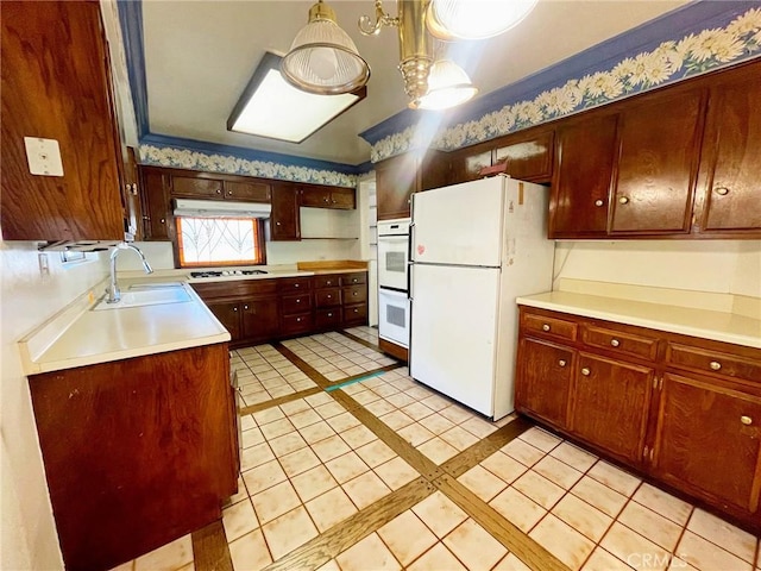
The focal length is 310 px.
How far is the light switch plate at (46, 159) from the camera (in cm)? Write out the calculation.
Edge pixels: (43, 138), (43, 176)
Actual size ≈ 11.7 cm
Size in pixels = 176 − 138 = 38 px
Depth = focal length × actual size / size in pixels = 310 × 11.7 / 38 = 95.4 cm
